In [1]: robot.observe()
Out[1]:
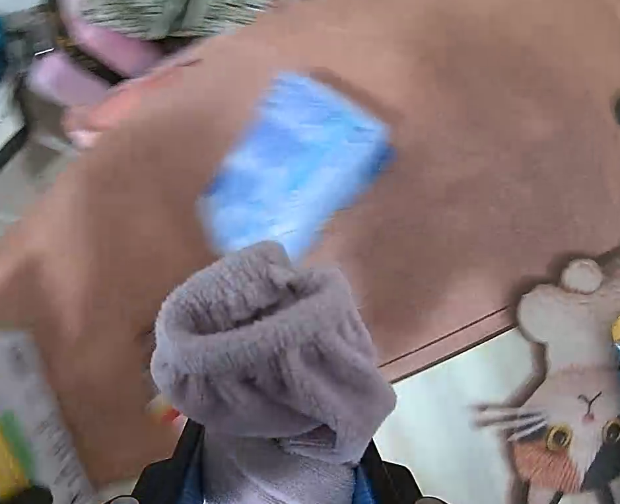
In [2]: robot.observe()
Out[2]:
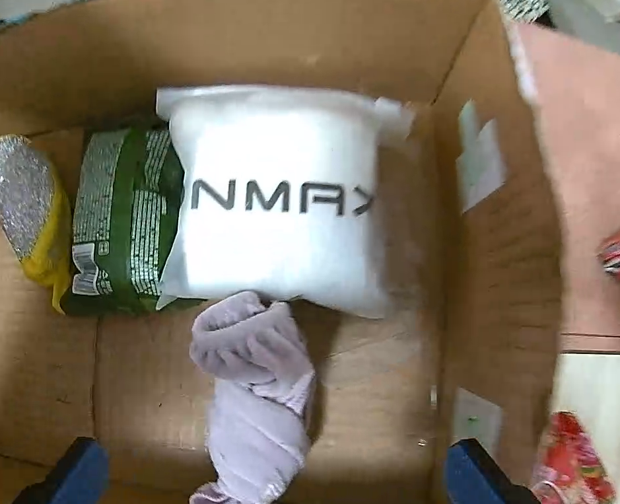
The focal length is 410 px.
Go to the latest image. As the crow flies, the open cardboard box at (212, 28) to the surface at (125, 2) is 43 millimetres.
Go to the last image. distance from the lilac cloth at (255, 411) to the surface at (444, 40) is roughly 193 millimetres
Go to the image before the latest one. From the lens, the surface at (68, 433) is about 241 millimetres away.
